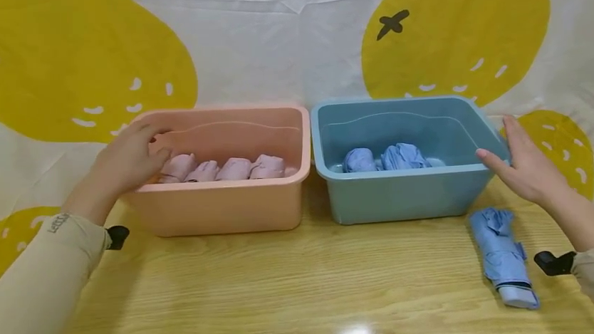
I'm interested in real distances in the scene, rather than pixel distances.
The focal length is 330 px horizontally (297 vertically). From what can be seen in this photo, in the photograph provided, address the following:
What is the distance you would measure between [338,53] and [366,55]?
5.2 centimetres

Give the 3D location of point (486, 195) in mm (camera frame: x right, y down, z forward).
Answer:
(377, 65, 623)

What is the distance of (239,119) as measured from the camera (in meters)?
0.699

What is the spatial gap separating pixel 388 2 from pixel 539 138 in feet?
1.612

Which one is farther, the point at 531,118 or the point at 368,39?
the point at 531,118

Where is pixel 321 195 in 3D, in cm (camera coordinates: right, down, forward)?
(5.2, 6.5, 68.5)

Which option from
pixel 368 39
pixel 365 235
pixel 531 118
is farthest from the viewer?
pixel 531 118

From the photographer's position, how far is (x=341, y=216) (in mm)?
628

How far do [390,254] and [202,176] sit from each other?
15.72 inches

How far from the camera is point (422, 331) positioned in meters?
0.471

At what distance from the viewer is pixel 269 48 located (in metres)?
0.553

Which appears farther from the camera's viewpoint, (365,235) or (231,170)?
(231,170)

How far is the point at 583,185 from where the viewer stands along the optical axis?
591 mm

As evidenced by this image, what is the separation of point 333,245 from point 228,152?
325 millimetres

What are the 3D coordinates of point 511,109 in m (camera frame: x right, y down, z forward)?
(0.463, -0.139, 0.662)

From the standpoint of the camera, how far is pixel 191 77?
60.6cm

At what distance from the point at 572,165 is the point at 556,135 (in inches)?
2.99

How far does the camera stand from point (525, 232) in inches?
22.74

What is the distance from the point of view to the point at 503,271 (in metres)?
0.481

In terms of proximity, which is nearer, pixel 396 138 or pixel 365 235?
pixel 365 235

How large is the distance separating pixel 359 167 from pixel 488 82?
0.321 metres

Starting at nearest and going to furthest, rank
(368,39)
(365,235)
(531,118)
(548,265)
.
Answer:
(548,265) → (368,39) → (365,235) → (531,118)

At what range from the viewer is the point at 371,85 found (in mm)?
614
